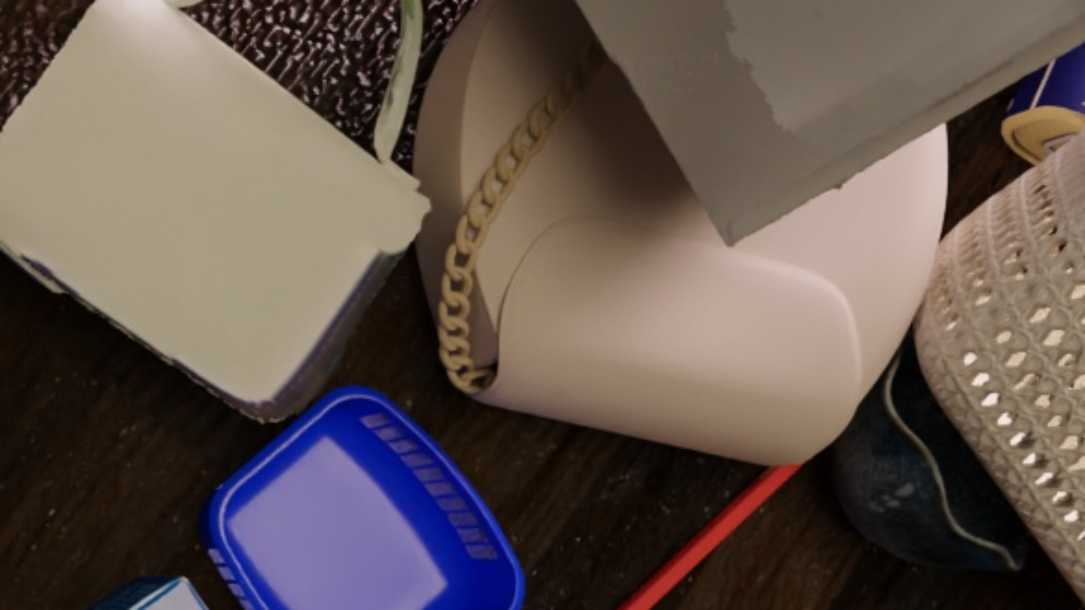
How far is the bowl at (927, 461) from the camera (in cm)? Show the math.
Edges: (892, 358), (1022, 569)
Actual size ≈ 10.7 cm
Apparent size = √((1022 - 892)² + (569 - 358)²) = 248 px
Focal length ≈ 1700 px
Distance = focal length × actual size / apparent size = 1700 × 10.7 / 248 = 73.3 cm
